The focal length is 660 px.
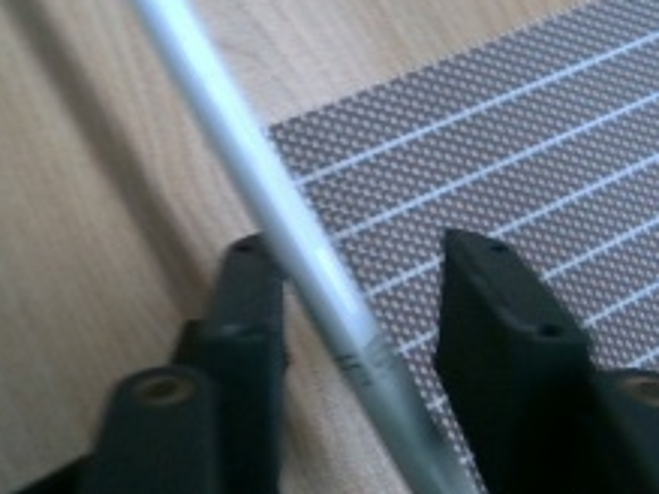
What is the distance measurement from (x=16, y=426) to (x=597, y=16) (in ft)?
0.48

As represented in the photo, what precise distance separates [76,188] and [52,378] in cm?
3.4

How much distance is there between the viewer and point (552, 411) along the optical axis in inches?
2.98

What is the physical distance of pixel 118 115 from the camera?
12.2 centimetres

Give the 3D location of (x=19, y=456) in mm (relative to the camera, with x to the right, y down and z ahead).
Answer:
(-54, 37, 112)

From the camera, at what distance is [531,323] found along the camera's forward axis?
0.249 ft

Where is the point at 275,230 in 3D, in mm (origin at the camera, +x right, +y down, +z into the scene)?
(-7, -2, 86)

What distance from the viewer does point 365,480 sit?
127 mm

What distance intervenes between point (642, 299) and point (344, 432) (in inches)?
2.84

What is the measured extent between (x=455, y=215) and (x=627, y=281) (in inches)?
1.66

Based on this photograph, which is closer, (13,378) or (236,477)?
(236,477)

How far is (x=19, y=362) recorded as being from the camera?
0.11 metres

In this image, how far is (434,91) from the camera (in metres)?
0.14

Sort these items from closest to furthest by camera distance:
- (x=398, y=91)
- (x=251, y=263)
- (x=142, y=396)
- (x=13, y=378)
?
(x=142, y=396), (x=251, y=263), (x=13, y=378), (x=398, y=91)

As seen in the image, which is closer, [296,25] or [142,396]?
[142,396]

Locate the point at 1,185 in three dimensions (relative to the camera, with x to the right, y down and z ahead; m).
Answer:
(-0.059, -0.011, 0.115)

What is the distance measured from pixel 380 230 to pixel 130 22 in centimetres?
6.3

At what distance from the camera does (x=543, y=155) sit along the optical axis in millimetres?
143

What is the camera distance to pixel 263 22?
0.428 feet

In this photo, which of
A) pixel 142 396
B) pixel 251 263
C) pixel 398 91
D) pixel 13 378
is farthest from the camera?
pixel 398 91

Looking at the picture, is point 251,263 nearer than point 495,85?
Yes

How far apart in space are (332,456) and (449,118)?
7.2cm

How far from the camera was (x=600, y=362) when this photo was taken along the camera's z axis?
14.1 centimetres
